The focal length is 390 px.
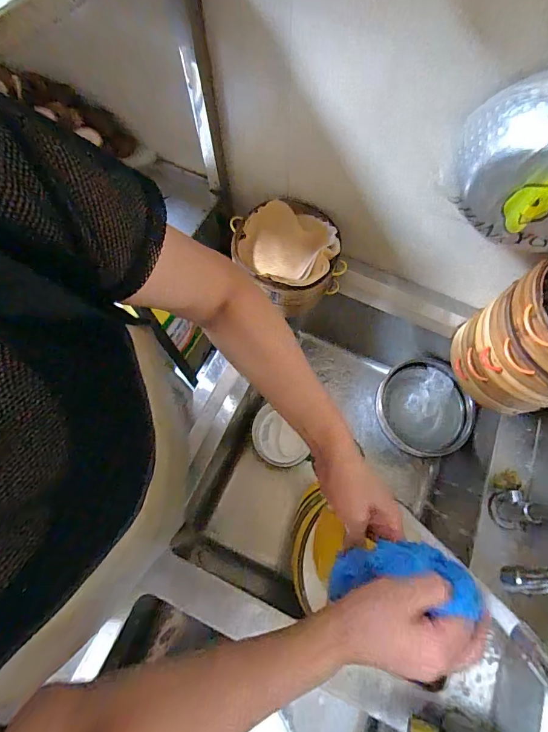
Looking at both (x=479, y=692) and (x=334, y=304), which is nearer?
(x=479, y=692)

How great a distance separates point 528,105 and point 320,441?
15.28 inches

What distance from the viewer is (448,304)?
2.320 ft

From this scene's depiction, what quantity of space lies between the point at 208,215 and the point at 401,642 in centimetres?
64.4

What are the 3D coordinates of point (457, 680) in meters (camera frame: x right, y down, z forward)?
(0.247, 0.403, 0.561)

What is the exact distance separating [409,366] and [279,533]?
1.429ft

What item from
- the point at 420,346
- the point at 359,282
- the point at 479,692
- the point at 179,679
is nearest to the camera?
the point at 179,679

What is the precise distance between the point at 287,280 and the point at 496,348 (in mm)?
321

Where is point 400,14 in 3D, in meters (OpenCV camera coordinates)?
(0.137, -0.380, 0.356)

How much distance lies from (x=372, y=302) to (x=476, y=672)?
56.0cm

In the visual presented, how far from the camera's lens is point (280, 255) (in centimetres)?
62.8

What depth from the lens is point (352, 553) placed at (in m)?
0.398

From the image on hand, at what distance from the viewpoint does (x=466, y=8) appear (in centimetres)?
34.2

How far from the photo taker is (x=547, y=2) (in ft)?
1.075

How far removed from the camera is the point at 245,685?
1.142ft

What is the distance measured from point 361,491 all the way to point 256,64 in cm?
62.4

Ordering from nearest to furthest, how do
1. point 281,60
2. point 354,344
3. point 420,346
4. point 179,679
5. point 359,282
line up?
point 179,679 < point 281,60 < point 359,282 < point 420,346 < point 354,344

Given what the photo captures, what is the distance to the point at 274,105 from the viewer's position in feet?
1.991

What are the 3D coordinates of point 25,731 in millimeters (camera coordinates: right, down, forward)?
(-168, 246, 330)

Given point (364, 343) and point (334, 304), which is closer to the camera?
point (334, 304)

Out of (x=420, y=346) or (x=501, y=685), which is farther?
(x=420, y=346)

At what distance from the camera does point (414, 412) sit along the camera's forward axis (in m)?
0.837

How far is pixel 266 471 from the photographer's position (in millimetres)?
912
